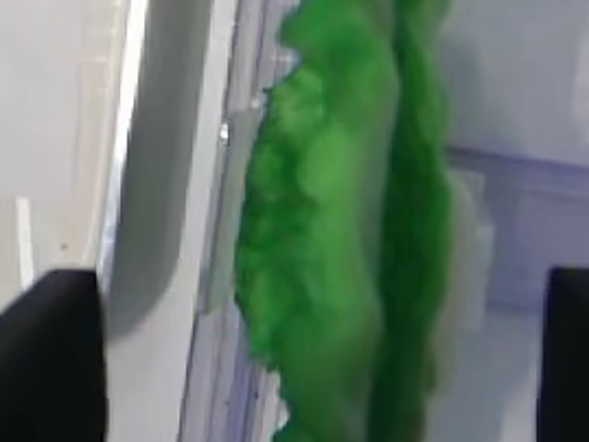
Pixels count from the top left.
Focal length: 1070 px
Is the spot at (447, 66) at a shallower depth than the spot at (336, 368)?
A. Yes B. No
B
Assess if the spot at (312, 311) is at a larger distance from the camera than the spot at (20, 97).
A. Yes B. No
B
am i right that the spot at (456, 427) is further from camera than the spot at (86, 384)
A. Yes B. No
A
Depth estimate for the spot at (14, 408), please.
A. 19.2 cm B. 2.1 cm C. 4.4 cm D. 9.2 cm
D
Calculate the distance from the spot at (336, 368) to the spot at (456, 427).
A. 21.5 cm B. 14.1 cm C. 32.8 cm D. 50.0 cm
B
